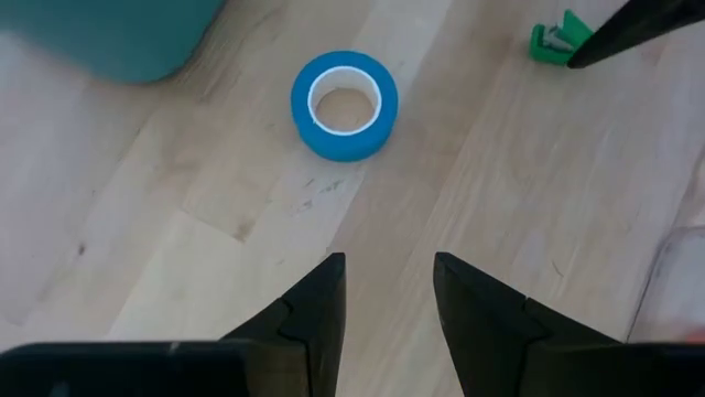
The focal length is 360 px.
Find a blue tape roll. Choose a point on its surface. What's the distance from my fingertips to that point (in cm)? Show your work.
Where the fingertips would meet: pixel (388, 264), depth ≈ 11.0 cm
Blue tape roll: pixel (344, 70), depth ≈ 20.9 cm
Forward = object depth − fingertip depth = 20.9 − 11.0 = 9.9 cm
Right of the fingertips ≈ -1.7 cm
Down from the fingertips ≈ -9.7 cm
Straight-line distance = √(forward² + right² + down²) = √(9.9² + (-1.7)² + (-9.7)²) = 14.0 cm
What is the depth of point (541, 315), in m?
0.07
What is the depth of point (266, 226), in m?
0.22
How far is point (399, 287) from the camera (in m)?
0.22
